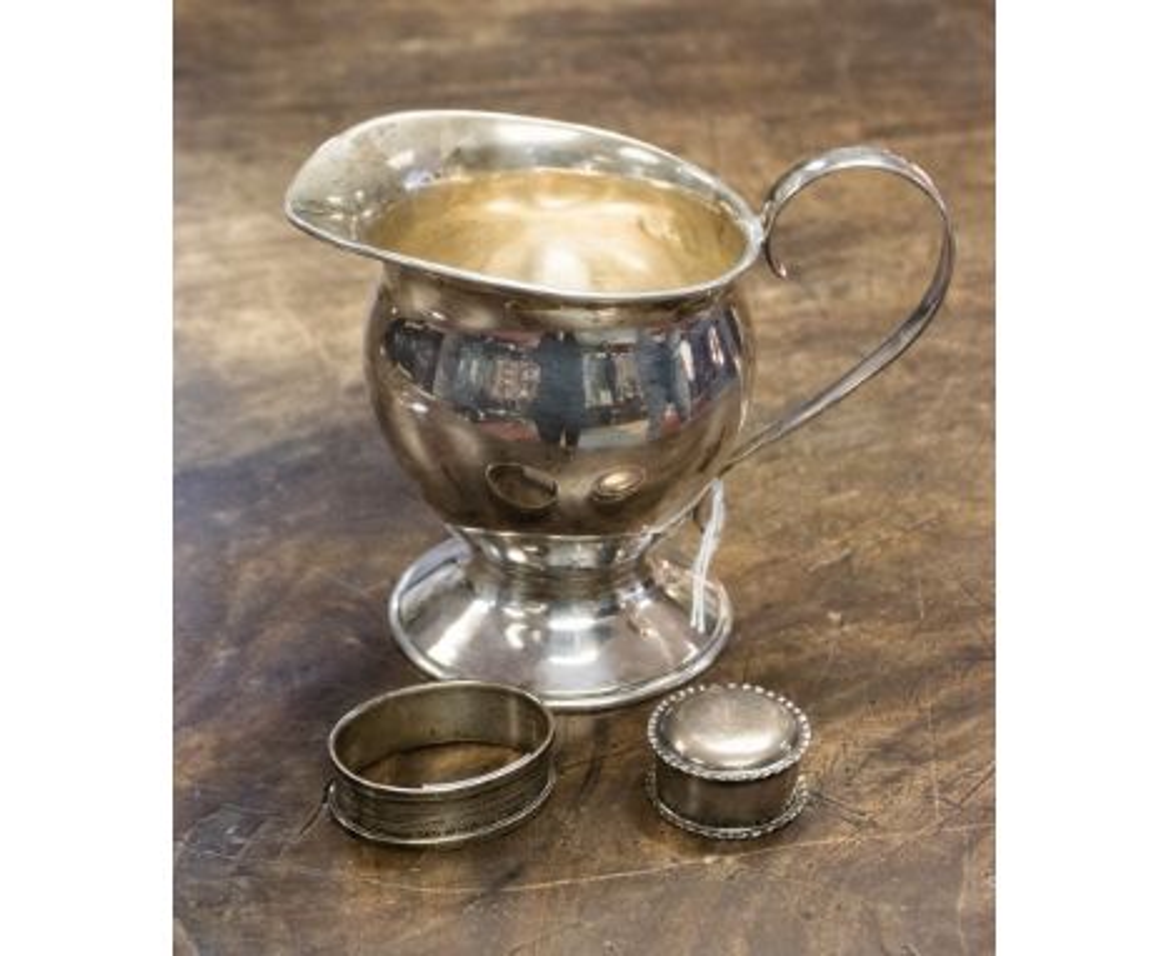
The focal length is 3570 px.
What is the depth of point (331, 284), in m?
0.784
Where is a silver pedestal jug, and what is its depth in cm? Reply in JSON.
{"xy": [561, 381], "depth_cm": 61.4}
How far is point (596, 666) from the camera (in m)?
0.644
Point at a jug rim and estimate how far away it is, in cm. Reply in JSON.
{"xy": [521, 286], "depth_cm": 60.3}
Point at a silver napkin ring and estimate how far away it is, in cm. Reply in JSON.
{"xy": [444, 797], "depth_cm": 59.5}
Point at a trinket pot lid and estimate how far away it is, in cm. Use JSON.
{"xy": [729, 732], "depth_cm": 60.8}
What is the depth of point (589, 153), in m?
0.671
